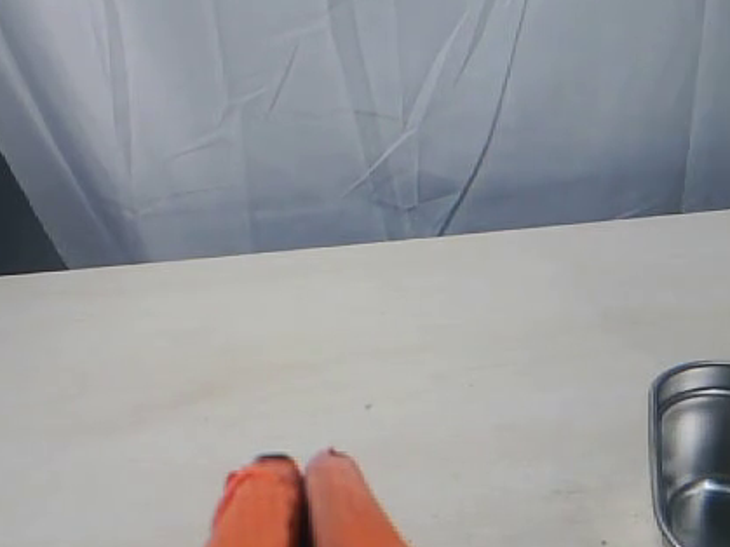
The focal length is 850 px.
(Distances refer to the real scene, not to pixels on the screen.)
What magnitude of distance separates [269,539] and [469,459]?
372 millimetres

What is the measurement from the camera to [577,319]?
58.5 cm

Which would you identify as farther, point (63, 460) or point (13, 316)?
point (13, 316)

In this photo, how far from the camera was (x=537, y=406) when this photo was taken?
1.622 feet

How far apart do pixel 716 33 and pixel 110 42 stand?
0.496 m

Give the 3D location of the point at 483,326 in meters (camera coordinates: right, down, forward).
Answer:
(0.078, 0.035, 0.575)

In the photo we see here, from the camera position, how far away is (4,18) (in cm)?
68.2

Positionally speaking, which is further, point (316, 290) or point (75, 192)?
point (75, 192)

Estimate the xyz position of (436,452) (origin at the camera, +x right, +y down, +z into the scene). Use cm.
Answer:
(3.8, 9.4, 45.7)

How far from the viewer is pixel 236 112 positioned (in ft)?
2.377

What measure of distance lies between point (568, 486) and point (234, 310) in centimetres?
26.8

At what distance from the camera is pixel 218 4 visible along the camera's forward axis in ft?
2.262

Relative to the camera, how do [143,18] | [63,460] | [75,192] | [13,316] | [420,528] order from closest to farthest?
[420,528]
[63,460]
[13,316]
[143,18]
[75,192]

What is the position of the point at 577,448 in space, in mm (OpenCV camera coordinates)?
(111, 92, 460)

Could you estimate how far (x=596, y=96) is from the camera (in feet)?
2.481

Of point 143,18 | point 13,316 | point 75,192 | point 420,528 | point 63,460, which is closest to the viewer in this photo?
point 420,528

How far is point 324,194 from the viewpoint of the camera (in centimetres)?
76.5

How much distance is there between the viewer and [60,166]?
0.750 m

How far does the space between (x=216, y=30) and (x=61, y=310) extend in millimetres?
261

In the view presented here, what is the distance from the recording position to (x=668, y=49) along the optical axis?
2.442 feet

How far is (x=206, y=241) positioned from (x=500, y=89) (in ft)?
0.943

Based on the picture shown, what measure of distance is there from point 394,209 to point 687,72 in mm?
266

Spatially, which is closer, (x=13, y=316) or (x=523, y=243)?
(x=13, y=316)
